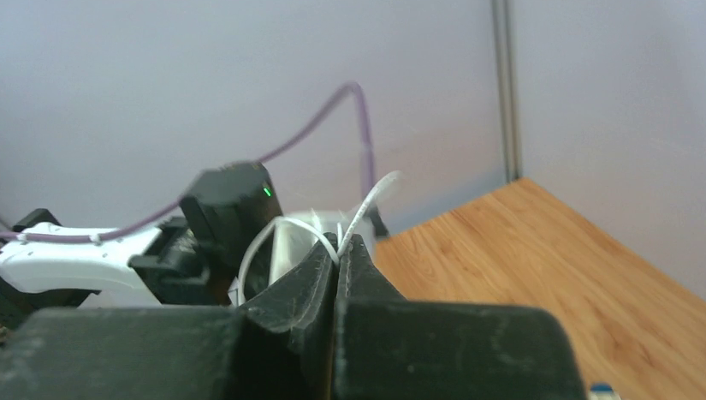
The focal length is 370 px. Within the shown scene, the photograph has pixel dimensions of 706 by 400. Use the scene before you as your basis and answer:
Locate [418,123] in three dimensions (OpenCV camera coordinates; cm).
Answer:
(14.0, -16.4, 79.2)

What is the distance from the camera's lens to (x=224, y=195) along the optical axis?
0.263 m

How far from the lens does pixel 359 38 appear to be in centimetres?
66.9

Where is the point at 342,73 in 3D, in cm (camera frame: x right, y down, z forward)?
(-1.9, -24.0, 69.3)

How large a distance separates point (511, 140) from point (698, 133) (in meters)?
0.411

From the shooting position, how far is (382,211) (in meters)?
0.885

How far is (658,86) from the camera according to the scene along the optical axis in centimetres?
48.6

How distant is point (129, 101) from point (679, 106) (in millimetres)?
819

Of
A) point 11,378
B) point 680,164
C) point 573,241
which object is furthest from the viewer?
point 573,241

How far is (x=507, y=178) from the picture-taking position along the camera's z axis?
0.932 m

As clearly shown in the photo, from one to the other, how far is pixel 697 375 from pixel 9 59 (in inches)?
42.27

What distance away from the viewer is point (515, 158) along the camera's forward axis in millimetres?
890

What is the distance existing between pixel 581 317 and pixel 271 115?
0.642 meters

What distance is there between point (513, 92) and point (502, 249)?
13.33 inches

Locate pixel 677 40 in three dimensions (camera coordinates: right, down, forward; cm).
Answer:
(39.4, -19.3, 44.3)

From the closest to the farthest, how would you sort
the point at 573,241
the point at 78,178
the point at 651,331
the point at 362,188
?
1. the point at 651,331
2. the point at 78,178
3. the point at 573,241
4. the point at 362,188

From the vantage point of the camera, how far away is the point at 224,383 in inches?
1.31

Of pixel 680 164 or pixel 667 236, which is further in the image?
pixel 667 236

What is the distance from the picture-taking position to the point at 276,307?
75mm

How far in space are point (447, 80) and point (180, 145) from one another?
54.4 centimetres

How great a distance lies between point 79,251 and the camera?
1.199 ft

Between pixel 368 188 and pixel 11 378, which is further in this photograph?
pixel 368 188

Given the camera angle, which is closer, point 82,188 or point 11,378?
point 11,378
